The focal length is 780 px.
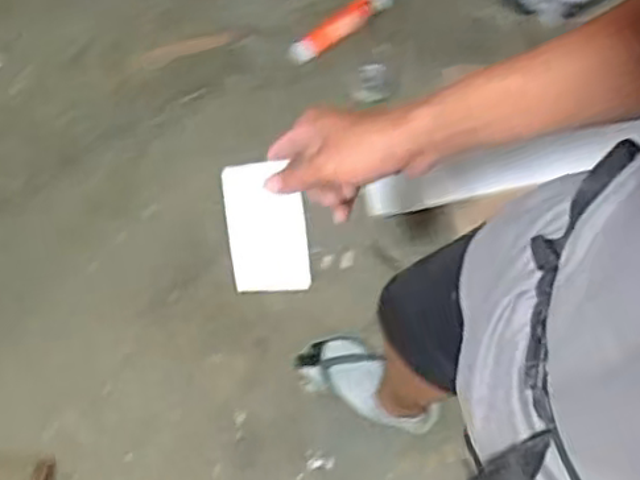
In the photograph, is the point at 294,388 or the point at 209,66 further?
the point at 209,66

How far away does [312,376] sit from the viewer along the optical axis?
1.507 metres

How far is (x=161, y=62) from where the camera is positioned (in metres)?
1.738

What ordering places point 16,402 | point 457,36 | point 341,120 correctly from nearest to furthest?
1. point 341,120
2. point 16,402
3. point 457,36

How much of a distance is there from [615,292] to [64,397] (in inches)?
54.15

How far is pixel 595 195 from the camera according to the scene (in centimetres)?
49.4

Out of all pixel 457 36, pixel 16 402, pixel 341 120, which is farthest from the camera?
pixel 457 36

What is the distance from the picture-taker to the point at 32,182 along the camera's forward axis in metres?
1.650

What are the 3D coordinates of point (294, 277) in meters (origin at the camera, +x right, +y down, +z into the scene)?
(-0.021, 0.031, 0.642)

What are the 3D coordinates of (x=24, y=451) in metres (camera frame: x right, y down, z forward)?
(-0.587, 0.422, 1.511)

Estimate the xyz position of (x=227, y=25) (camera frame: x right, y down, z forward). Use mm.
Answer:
(-209, -485, 1735)

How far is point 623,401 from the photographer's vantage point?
0.380 m

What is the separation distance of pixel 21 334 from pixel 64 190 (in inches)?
12.65

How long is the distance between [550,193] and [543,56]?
0.390 ft

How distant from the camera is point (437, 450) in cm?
148.2

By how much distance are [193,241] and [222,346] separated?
22.3cm

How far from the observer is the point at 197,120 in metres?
1.723

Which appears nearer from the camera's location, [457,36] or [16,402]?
[16,402]

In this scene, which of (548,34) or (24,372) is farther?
(548,34)

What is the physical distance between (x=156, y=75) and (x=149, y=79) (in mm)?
18

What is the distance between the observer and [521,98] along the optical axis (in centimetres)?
53.1

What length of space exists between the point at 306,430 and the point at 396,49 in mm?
831

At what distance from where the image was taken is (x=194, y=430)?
1.559 metres
